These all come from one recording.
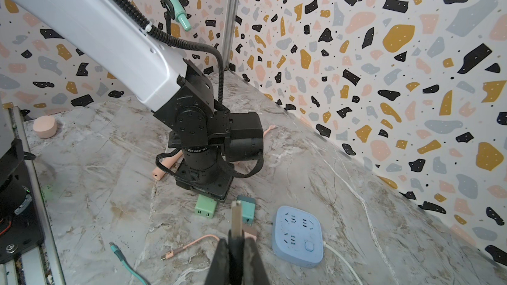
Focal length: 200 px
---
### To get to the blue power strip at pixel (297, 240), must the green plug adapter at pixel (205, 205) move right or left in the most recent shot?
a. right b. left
a

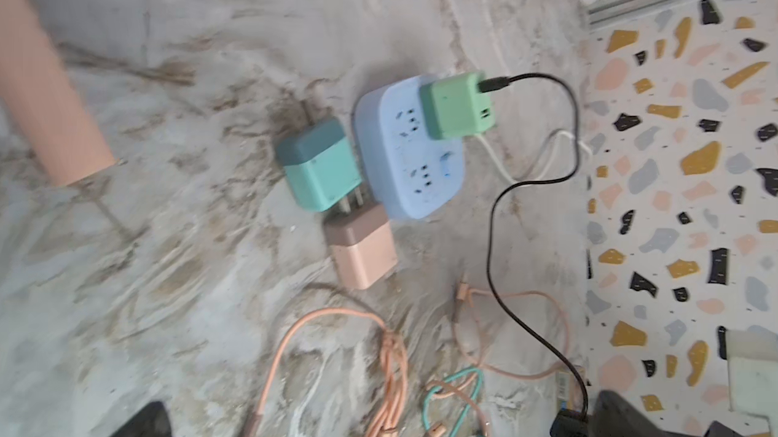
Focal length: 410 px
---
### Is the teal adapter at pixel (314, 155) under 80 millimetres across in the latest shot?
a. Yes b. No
a

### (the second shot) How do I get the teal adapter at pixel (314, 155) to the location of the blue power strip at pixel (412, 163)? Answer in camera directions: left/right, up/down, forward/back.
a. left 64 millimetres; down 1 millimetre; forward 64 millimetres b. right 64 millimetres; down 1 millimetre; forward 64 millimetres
b

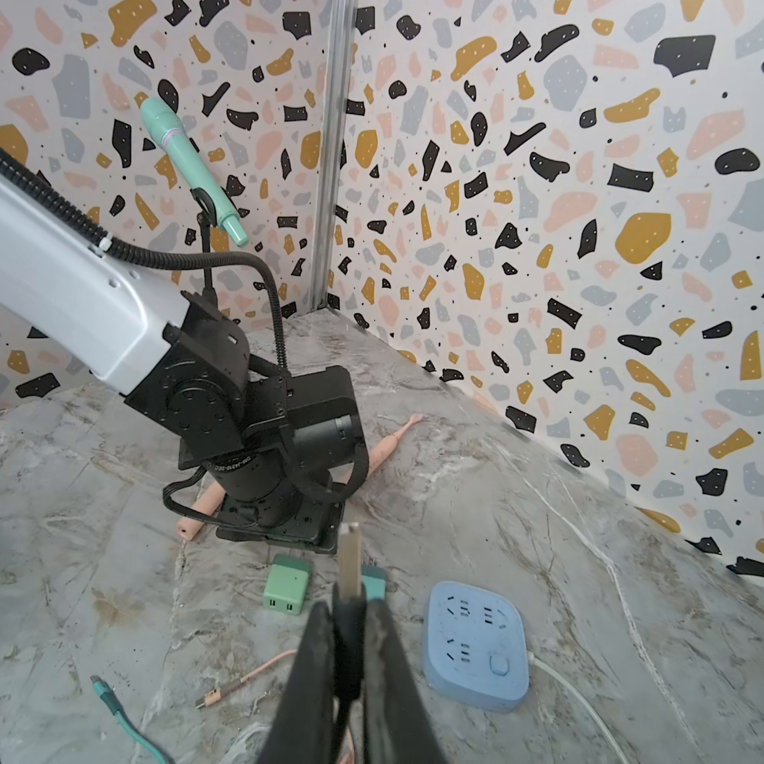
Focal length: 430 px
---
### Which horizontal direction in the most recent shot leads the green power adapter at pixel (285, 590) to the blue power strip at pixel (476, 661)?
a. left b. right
b

